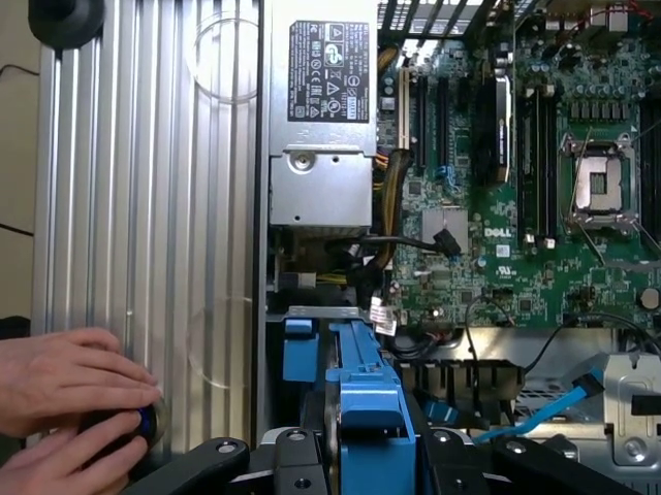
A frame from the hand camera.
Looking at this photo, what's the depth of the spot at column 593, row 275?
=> about 40.3 centimeters
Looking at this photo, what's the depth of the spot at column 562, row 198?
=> about 40.1 centimeters
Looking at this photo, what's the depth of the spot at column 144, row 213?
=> about 42.3 centimeters
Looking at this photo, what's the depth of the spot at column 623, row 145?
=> about 40.3 centimeters
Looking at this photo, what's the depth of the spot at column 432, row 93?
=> about 40.2 centimeters
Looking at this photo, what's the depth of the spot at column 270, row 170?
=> about 25.2 centimeters
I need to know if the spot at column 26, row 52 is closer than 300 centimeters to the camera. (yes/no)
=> yes
